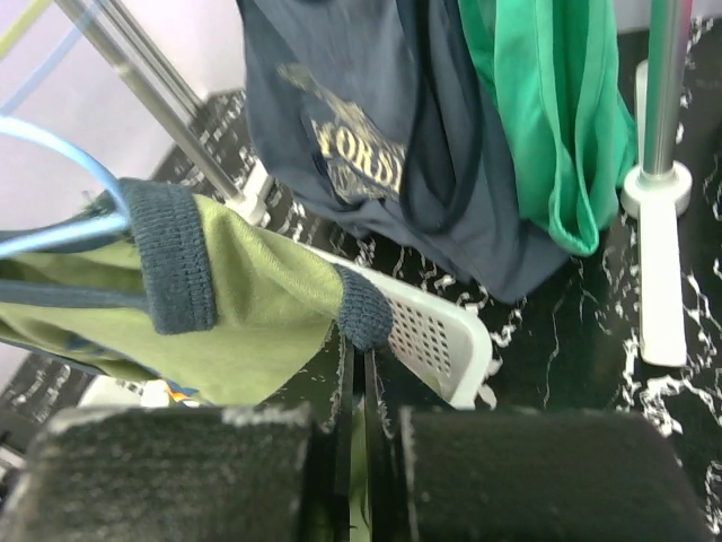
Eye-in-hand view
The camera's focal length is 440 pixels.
What distance separates pixel (701,428) from the camera? (Unit: mm)
330 mm
Estimate the camera's range to pixel (247,110). (Unit: mm)
519 mm
Where along the depth axis is pixel (196,163), counting from the camera? (Unit: mm)
582 mm
the depth at pixel (414,147)? (Unit: mm)
311 mm
Now find how far pixel (247,110) is from pixel (414,147). (Unit: mm)
291 mm
